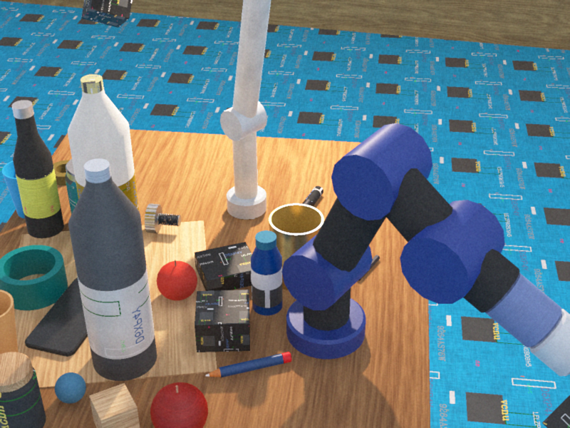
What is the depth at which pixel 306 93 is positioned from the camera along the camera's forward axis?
11.589 ft

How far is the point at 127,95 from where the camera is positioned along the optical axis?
3525 millimetres

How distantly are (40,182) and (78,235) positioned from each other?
0.373 meters

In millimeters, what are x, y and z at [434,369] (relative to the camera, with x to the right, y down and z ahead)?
(382, 396, 2233)

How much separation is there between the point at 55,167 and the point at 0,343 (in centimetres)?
51.2

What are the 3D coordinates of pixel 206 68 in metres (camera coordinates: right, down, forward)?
(-0.334, -0.616, 3.727)

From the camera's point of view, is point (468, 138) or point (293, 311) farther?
point (468, 138)

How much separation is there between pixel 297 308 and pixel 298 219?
16.6cm

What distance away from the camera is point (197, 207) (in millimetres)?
1526

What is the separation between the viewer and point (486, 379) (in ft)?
7.229

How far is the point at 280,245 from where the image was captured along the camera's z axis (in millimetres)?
1295

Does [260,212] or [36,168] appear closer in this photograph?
[36,168]

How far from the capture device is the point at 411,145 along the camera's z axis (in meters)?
1.033

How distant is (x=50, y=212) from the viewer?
1428 millimetres

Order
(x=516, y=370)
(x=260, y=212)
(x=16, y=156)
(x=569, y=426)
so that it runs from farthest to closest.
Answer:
(x=516, y=370) > (x=260, y=212) > (x=16, y=156) > (x=569, y=426)

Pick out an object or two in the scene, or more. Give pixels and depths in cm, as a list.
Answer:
- bottle (112,277): 107.9 cm
- bolt (159,218): 144.2 cm

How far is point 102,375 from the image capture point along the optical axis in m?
1.181

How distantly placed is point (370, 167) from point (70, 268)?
597mm
